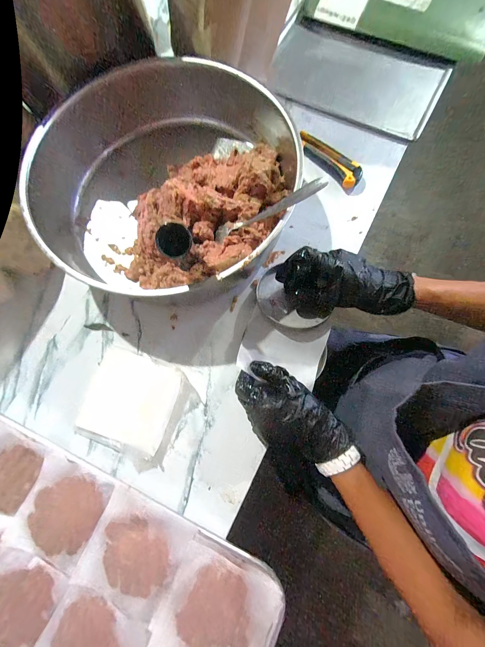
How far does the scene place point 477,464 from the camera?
7.99 inches

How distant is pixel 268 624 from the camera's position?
0.28 metres

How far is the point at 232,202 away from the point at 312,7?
1.694 feet

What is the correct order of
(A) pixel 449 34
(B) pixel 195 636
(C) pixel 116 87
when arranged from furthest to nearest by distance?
(A) pixel 449 34, (C) pixel 116 87, (B) pixel 195 636

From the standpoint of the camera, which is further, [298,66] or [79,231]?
[298,66]

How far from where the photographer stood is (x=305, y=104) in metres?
0.48

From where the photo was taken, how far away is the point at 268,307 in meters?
0.38

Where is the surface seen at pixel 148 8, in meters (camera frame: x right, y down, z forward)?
(-0.210, -0.705, 0.580)

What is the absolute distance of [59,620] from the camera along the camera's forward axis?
28.7cm

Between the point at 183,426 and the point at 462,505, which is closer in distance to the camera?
the point at 462,505

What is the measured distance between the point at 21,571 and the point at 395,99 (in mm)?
896

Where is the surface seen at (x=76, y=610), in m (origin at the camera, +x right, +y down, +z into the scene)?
(-0.186, 0.321, 0.289)

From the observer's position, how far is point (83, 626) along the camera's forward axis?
0.28 m

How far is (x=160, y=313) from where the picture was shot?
39.8cm

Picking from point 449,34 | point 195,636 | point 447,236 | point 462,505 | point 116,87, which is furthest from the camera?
point 447,236

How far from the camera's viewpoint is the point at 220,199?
0.34m

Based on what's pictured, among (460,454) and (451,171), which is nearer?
(460,454)

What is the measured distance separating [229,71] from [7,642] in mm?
753

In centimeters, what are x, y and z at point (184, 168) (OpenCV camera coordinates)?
(-9.2, -24.9, 41.6)

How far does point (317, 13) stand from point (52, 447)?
0.89 meters

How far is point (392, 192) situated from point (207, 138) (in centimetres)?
110.9

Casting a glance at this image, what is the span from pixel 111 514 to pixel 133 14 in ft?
2.25

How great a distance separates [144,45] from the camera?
1.361ft
